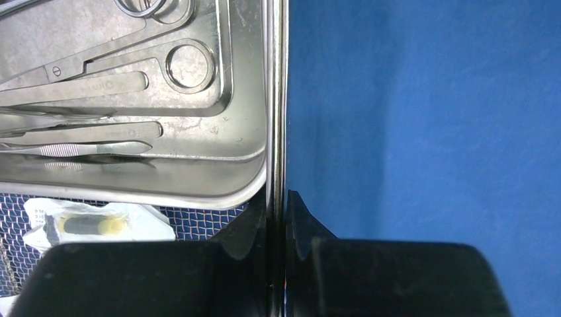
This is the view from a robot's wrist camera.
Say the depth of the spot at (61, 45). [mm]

150 millimetres.

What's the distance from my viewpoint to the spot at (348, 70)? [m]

0.137 metres.

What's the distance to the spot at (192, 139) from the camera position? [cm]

15.3 centimetres.

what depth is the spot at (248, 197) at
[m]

0.117 metres.

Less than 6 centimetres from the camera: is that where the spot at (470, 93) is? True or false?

False.

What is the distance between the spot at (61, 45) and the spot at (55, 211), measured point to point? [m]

0.101 metres.

